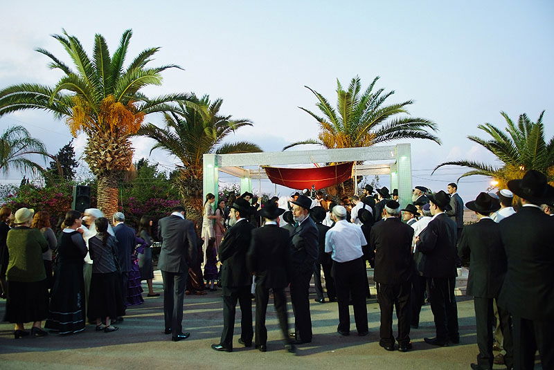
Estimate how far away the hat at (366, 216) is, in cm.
710.0
